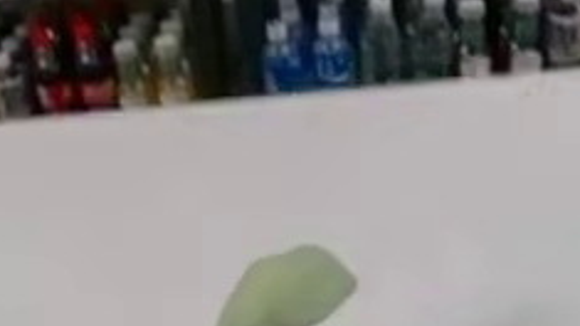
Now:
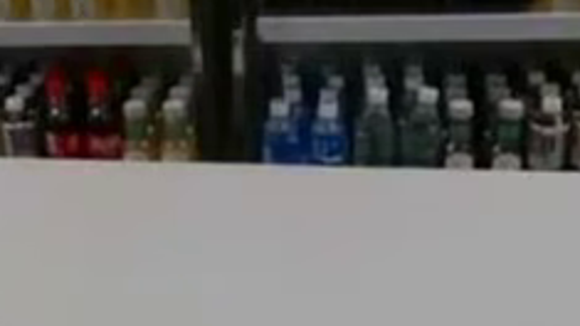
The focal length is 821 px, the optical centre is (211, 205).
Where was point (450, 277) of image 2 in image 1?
[457, 210]
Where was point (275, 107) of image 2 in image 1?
[272, 30]
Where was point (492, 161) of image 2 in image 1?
[510, 61]
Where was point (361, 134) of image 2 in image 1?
[367, 47]
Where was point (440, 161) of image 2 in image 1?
[454, 68]
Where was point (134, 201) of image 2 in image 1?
[101, 159]
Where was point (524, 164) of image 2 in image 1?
[545, 60]
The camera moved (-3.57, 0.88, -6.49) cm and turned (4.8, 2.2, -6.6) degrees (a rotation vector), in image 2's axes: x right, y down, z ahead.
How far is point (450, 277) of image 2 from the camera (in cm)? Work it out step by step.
Match in image 1: (457, 210)
Lens distortion: small
Corrected for the turn = (457, 210) rotated by (-4.8, -2.2, 6.6) degrees = (418, 305)
Shift in x = 418 - 450 = -32 px
Pixels from centre = 418 - 211 = 207 px
Depth = (focal length × move right - pixels from centre × move ahead) / shift = (821 × (-3.57) - 207 × (-6.49)) / (-32) = (-2930.97 - (-1343.43)) / (-32) = -1587.54 / (-32) = 49.6 cm
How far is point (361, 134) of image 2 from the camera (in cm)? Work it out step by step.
Match in image 1: (367, 47)
Lens distortion: small
Corrected for the turn = (367, 47) rotated by (-4.8, -2.2, 6.6) degrees = (346, 135)
Shift in x = 346 - 361 = -15 px
Pixels from centre = 346 - 211 = 135 px
Depth = (focal length × move right - pixels from centre × move ahead) / shift = (821 × (-3.57) - 135 × (-6.49)) / (-15) = (-2930.97 - (-876.15)) / (-15) = -2054.82 / (-15) = 137.0 cm
